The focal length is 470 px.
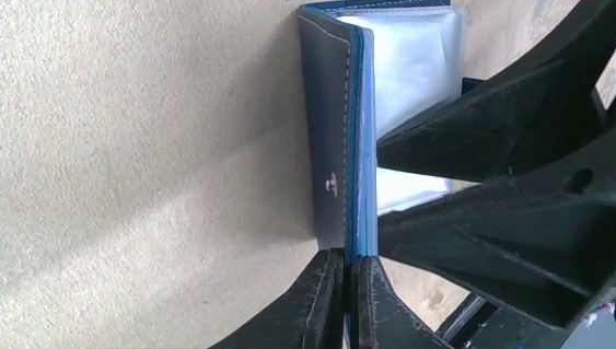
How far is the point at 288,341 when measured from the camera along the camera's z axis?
79 millimetres

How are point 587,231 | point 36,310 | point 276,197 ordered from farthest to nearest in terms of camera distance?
point 276,197 → point 36,310 → point 587,231

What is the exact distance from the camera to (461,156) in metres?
0.203

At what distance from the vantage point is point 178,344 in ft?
0.646

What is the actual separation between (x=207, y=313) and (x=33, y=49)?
114 millimetres

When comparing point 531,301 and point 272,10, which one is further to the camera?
point 272,10

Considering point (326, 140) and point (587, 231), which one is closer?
point (587, 231)

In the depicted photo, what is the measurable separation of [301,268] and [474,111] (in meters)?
0.106

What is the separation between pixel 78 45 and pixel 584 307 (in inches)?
7.13

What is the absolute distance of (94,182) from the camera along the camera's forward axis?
164mm

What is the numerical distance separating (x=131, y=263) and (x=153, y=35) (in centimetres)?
7.9

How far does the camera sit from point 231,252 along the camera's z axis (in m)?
0.199

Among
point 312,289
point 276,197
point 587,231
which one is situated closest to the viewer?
point 312,289

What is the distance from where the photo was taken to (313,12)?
0.173 m

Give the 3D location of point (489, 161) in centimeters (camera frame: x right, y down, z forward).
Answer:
(8.2, -0.6, 20.3)

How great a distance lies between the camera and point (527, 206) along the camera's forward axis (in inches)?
5.35

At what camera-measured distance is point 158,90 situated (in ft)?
0.546

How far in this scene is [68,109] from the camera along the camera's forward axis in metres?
0.154

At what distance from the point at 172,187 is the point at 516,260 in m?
0.125

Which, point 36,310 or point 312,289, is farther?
point 36,310

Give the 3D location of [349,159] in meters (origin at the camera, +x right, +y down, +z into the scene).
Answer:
(0.012, -0.004, 0.131)

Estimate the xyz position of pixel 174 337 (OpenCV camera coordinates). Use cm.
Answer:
(-5.3, 6.5, 19.5)

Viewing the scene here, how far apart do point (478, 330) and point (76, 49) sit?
0.992 feet
